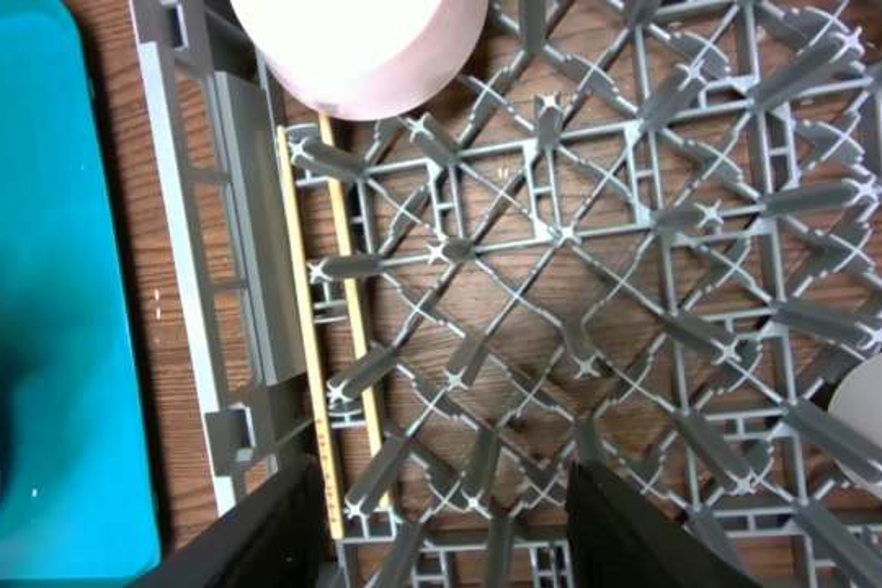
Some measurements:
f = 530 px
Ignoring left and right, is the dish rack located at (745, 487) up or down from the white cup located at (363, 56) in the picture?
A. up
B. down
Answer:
B
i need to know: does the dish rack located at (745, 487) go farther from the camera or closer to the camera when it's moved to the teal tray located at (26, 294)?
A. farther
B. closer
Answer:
A
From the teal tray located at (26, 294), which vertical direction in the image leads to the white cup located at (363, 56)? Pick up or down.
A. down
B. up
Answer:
B
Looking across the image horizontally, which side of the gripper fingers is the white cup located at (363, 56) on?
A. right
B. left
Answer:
B
